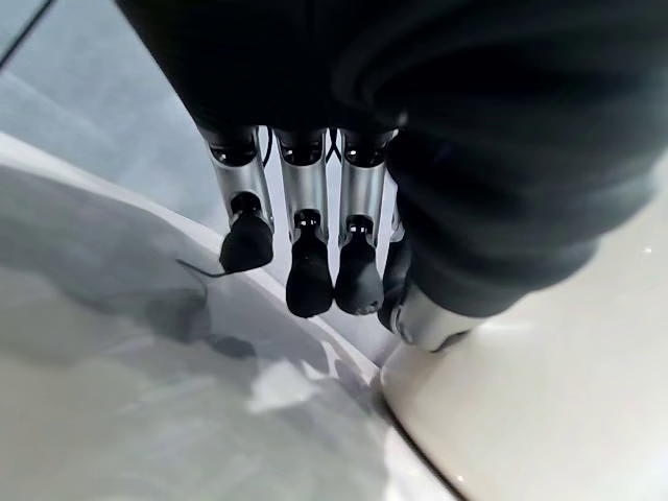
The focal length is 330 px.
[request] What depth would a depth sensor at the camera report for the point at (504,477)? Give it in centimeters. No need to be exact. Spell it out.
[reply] Twelve centimetres.
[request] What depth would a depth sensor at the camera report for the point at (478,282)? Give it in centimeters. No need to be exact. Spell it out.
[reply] Eight centimetres.
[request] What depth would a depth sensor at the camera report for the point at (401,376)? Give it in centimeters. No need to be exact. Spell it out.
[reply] Fifteen centimetres.
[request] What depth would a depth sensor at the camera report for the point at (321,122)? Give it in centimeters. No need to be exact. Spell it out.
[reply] Seven centimetres.
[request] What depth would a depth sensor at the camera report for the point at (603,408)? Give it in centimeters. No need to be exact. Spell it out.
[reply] Twelve centimetres.
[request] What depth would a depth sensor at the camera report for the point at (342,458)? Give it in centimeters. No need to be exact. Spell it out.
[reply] Nine centimetres.
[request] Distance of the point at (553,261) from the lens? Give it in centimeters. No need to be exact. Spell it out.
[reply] Seven centimetres.
